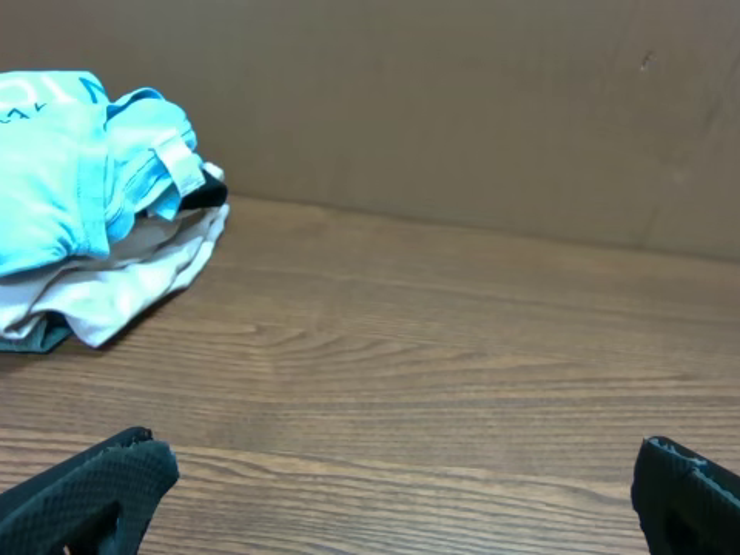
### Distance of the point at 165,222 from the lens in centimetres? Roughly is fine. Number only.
43

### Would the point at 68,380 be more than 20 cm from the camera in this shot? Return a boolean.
true

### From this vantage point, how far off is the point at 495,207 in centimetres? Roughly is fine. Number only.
61

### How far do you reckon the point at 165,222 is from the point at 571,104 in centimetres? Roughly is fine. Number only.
42

